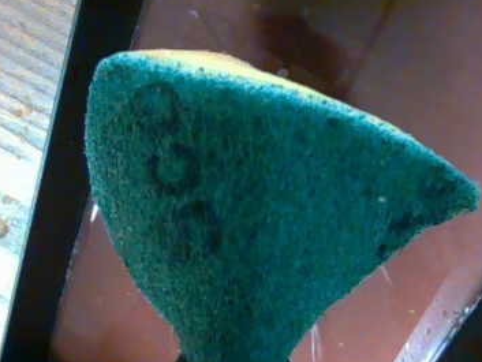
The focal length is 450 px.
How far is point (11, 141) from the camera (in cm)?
18.3
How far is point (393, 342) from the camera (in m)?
0.203
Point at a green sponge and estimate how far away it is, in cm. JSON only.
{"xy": [265, 191], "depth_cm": 6.5}
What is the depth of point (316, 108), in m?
0.063
